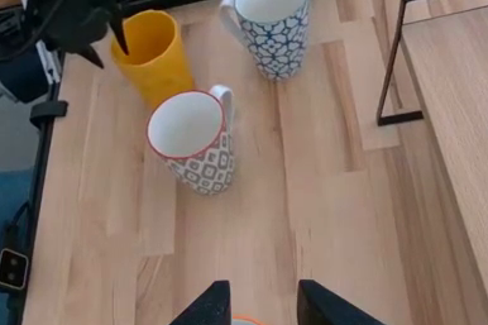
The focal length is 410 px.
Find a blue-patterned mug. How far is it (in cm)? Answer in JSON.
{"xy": [271, 30], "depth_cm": 46.0}
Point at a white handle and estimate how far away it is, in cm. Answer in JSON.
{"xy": [230, 25], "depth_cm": 50.2}
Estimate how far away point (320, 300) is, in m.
0.092
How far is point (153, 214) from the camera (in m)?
0.515
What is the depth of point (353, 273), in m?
0.436
